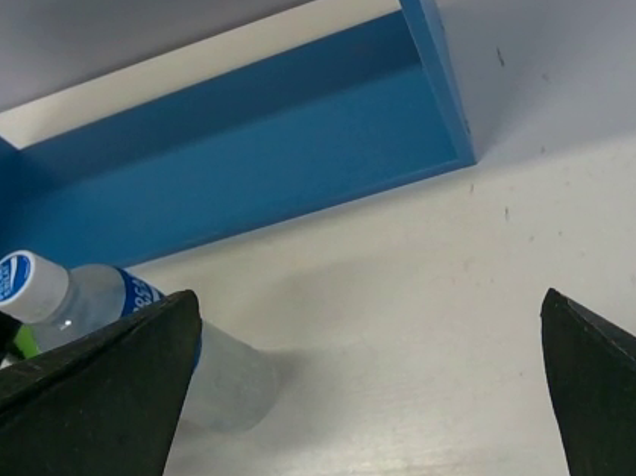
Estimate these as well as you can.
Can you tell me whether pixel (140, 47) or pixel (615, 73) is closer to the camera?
Pixel (615, 73) is nearer.
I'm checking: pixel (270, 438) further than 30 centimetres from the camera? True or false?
true
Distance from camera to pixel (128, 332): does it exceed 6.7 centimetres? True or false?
true
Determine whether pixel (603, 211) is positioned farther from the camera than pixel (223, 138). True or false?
false
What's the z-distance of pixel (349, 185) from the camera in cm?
Around 49.3 centimetres.
